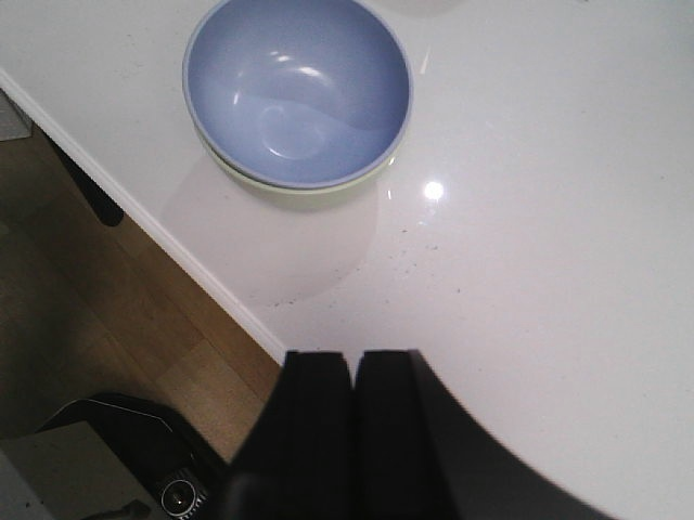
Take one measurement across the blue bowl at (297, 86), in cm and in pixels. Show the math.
Actual span ≈ 13.1 cm
Edges: (185, 95), (410, 95)
Span in the image = 410 - 185 = 225 px
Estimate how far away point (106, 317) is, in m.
1.148
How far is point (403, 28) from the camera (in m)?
0.440
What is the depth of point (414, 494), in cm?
7.5
